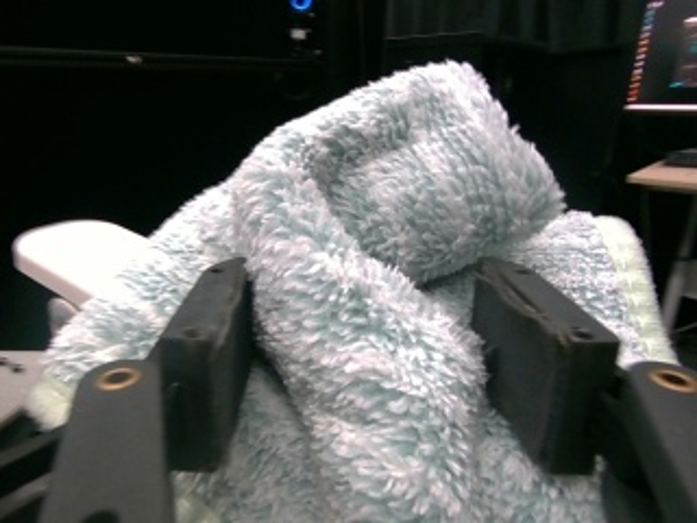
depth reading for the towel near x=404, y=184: 10.2 centimetres
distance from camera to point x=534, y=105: 205.4 centimetres
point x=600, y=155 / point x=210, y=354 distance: 194.0 centimetres
